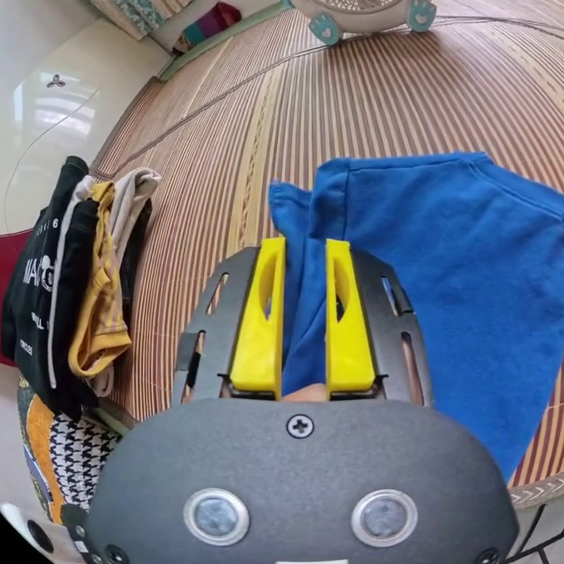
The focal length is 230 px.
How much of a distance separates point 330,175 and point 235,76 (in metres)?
0.499

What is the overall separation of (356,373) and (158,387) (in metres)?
0.306

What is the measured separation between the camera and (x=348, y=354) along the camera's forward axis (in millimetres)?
69

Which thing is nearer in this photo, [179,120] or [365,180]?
[365,180]

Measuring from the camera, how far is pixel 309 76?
27.5 cm

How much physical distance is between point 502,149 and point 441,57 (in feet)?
0.628

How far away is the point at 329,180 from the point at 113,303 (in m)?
0.337

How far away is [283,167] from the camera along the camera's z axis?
24.6cm

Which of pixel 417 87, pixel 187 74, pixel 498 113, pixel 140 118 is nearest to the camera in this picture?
pixel 498 113

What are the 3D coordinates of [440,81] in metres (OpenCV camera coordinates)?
(0.188, -0.238, 0.168)

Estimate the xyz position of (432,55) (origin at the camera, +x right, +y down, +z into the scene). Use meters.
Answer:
(0.207, -0.315, 0.178)

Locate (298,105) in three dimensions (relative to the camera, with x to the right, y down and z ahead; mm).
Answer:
(17, -245, 265)

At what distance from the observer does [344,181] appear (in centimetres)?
16.0

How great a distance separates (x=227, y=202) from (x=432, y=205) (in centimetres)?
23.0

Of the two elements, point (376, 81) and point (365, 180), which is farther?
point (376, 81)

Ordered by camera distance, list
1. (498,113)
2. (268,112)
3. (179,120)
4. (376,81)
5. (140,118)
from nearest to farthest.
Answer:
(498,113) → (376,81) → (268,112) → (179,120) → (140,118)

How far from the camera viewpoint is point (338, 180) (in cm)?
16.1

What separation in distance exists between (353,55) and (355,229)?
1.101 feet

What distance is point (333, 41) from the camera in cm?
25.5

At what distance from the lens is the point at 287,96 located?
280mm

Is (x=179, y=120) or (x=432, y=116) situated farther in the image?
(x=179, y=120)

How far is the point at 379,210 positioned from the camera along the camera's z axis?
15.4cm

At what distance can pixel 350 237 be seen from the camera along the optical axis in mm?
162
